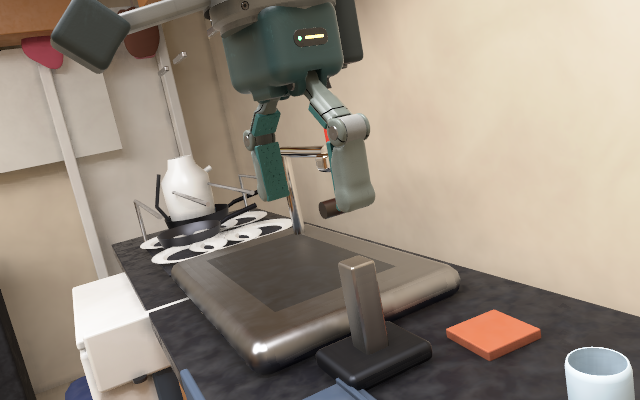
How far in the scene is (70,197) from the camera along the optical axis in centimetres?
298.1

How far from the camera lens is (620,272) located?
3.672ft

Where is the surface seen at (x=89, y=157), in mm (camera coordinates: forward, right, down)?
(2978, -1355, -250)

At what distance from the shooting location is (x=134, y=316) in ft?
4.288

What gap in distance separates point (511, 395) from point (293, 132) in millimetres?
1910

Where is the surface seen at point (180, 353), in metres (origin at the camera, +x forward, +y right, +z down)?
(1.038, -0.286, 0.315)

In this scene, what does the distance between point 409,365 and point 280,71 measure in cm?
67.4

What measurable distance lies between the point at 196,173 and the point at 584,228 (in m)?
1.474

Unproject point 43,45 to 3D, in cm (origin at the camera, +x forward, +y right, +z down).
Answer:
(264.6, -144.5, -80.7)

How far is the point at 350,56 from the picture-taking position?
0.267 meters

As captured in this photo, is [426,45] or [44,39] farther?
[44,39]

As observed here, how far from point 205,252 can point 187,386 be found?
3.593 feet

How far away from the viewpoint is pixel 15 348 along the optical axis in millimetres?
2598

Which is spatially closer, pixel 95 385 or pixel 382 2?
pixel 95 385

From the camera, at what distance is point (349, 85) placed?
191.2cm

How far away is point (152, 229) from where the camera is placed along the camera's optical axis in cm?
317.4

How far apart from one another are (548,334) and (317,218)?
1.691 metres

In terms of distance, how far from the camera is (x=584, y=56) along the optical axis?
1.066 meters

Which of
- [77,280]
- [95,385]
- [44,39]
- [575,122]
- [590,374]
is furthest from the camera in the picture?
[77,280]

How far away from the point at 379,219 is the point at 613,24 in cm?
111.3

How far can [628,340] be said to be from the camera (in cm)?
77.9

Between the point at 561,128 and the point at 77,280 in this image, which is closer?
the point at 561,128

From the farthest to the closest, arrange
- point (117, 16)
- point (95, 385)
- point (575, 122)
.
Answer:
point (95, 385)
point (575, 122)
point (117, 16)
